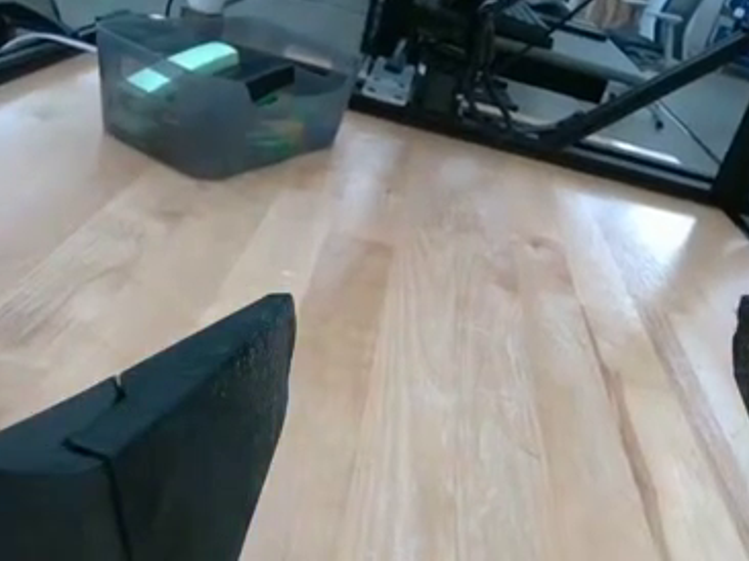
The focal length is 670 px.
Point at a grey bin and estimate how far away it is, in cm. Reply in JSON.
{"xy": [222, 121], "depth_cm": 47.9}
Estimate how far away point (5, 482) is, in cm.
4.8
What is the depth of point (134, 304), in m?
0.347
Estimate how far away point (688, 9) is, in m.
4.786
